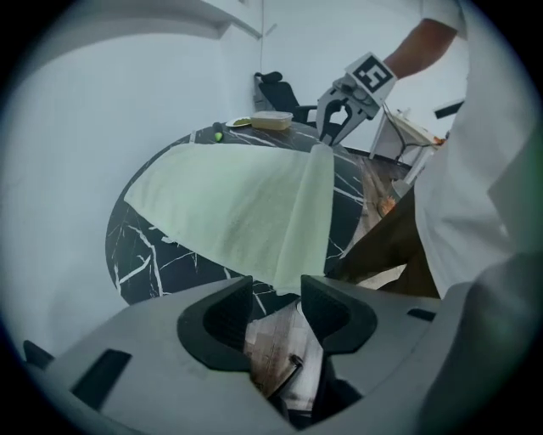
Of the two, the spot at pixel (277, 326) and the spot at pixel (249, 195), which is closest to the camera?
spot at pixel (249, 195)
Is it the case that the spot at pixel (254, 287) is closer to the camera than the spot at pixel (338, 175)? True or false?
true
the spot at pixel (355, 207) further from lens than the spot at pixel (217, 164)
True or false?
false
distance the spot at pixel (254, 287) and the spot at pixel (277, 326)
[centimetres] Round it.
76
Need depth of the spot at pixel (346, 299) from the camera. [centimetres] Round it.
5
